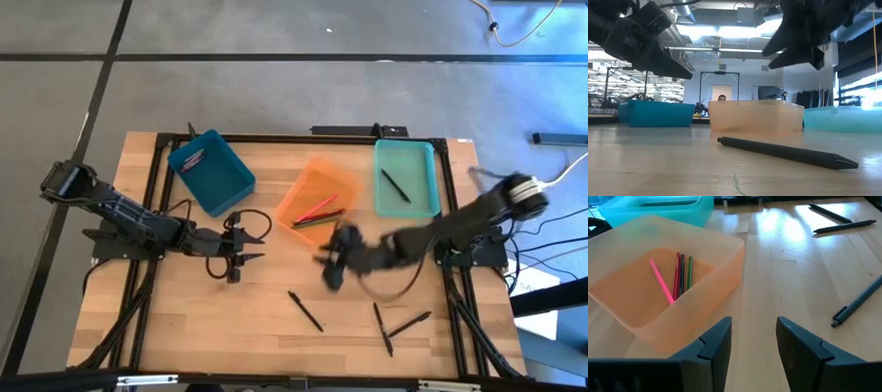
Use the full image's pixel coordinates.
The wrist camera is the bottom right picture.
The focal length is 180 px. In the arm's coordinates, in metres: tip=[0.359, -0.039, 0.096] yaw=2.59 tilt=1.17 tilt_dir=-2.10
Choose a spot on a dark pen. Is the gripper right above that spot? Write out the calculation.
Dark pen: pixel (860, 299)
Where the gripper would land: (755, 389)
Error right in the picture: about 0.152 m
Error up in the picture: about 0.106 m
Picture right, in the arm's axes = (cos(yaw), sin(yaw)) = (cos(2.59), sin(2.59)) = (-0.852, 0.524)
Picture up, in the arm's axes = (-sin(yaw), cos(yaw)) = (-0.524, -0.852)
Move = error right * picture right + error up * picture up = 0.152 * (-0.852, 0.524) + 0.106 * (-0.524, -0.852) = (-0.185, -0.011) m
Goal = tip + move = (0.359, -0.039) + (-0.185, -0.011) = (0.174, -0.050) m
Distance to move = sqrt((-0.185)^2 + (-0.011)^2) = 0.185 m
Lined up (within 0.02 m)? 0.185 >= 0.02, so no
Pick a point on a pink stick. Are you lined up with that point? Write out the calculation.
Pink stick: pixel (661, 282)
Where the gripper would land: (755, 389)
Error right in the picture: about -0.153 m
Error up in the picture: about 0.174 m
Picture right, in the arm's axes = (cos(yaw), sin(yaw)) = (cos(2.59), sin(2.59)) = (-0.852, 0.524)
Picture up, in the arm's axes = (-sin(yaw), cos(yaw)) = (-0.524, -0.852)
Move = error right * picture right + error up * picture up = -0.153 * (-0.852, 0.524) + 0.174 * (-0.524, -0.852) = (0.039, -0.228) m
Goal = tip + move = (0.359, -0.039) + (0.039, -0.228) = (0.398, -0.267) m
Distance to move = sqrt(0.039^2 + (-0.228)^2) = 0.231 m
Lined up (within 0.02 m)? 0.231 >= 0.02, so no
